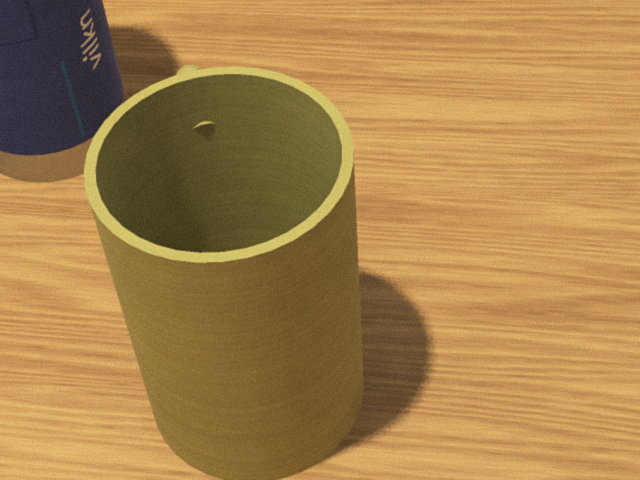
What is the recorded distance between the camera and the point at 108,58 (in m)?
0.436

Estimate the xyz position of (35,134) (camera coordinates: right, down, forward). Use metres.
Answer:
(-0.104, -0.039, 0.431)

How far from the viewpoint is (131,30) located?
0.507 meters

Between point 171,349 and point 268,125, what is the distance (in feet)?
0.230

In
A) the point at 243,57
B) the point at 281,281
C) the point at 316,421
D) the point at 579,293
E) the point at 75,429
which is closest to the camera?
the point at 281,281

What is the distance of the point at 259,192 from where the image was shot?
0.360 meters

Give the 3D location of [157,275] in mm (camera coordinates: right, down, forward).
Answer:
(-40, 9, 290)

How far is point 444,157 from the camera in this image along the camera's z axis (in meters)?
0.449

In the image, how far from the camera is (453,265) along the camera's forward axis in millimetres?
415

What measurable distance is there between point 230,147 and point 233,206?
2.6cm

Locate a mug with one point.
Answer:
[252,314]

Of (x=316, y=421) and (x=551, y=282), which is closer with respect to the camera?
(x=316, y=421)

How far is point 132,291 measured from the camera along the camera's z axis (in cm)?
30.5

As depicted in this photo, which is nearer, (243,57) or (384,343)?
(384,343)

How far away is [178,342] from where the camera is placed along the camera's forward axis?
1.019ft

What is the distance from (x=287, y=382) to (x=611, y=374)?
0.387 ft

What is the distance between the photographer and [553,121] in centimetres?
45.8

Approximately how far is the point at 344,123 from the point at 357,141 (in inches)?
5.83
